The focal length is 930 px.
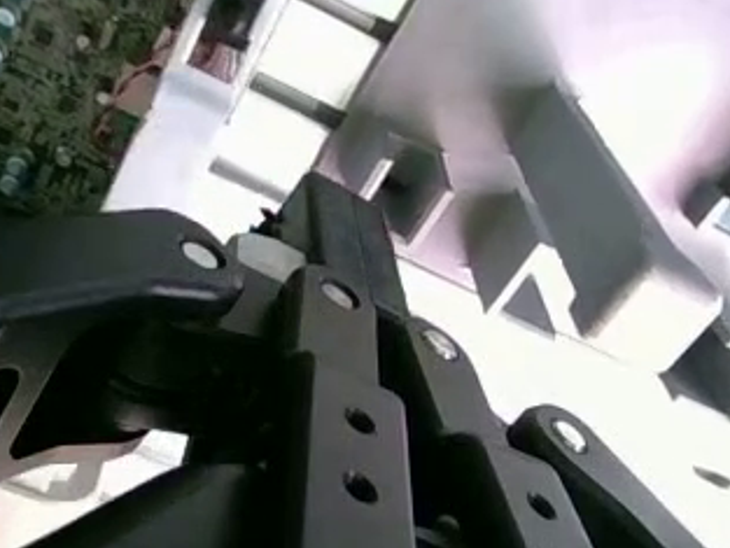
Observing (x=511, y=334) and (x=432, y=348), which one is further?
(x=511, y=334)

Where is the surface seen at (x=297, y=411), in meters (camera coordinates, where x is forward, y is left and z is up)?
(0.090, 0.007, -0.013)

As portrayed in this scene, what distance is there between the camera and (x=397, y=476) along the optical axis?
0.088 metres

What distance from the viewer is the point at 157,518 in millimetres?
76

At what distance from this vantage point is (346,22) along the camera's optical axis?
13.94 inches

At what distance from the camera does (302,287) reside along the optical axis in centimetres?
11.7

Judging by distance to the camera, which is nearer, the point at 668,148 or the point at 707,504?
the point at 668,148

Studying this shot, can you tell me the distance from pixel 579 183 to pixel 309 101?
0.115 meters

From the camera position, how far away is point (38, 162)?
1.157 ft

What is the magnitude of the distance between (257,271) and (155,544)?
0.057 m

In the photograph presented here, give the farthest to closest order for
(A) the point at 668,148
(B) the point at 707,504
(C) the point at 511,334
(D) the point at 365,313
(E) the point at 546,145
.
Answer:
1. (B) the point at 707,504
2. (C) the point at 511,334
3. (A) the point at 668,148
4. (E) the point at 546,145
5. (D) the point at 365,313

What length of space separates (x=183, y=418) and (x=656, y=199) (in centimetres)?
32.2

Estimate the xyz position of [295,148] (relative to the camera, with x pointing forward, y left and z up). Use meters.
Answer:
(0.379, 0.029, 0.051)

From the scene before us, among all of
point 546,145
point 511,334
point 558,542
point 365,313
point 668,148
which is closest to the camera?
point 558,542

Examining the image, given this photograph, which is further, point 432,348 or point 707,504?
point 707,504

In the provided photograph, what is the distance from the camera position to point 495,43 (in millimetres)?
356

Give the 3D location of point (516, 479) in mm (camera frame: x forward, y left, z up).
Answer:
(97, -15, -21)

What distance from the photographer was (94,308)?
9.5 cm

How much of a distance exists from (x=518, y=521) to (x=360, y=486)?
1.6 cm

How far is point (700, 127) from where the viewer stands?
0.378 metres

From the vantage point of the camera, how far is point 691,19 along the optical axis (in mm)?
356

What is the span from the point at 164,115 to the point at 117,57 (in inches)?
6.24

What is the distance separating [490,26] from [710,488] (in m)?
0.275
